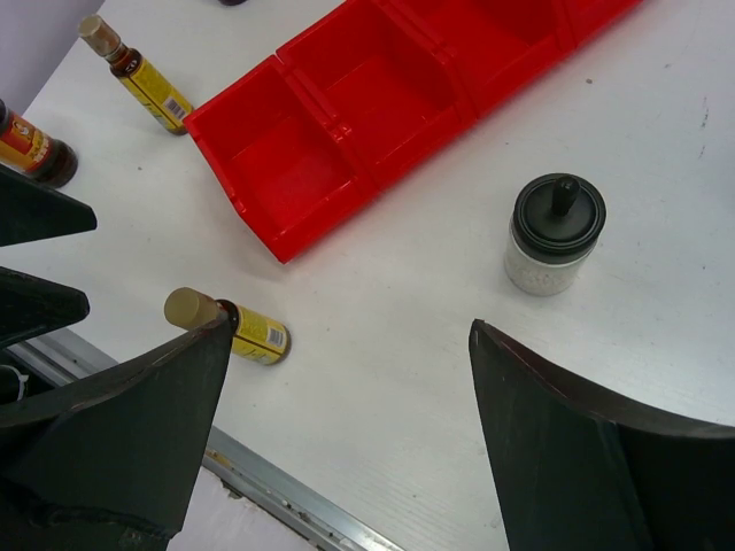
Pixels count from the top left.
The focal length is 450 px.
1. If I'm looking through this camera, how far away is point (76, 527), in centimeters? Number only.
7.4
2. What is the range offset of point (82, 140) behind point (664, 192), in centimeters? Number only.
19.7
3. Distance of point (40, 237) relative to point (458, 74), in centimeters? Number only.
35.8
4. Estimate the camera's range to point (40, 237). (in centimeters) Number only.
24.7
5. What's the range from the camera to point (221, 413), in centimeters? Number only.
44.2
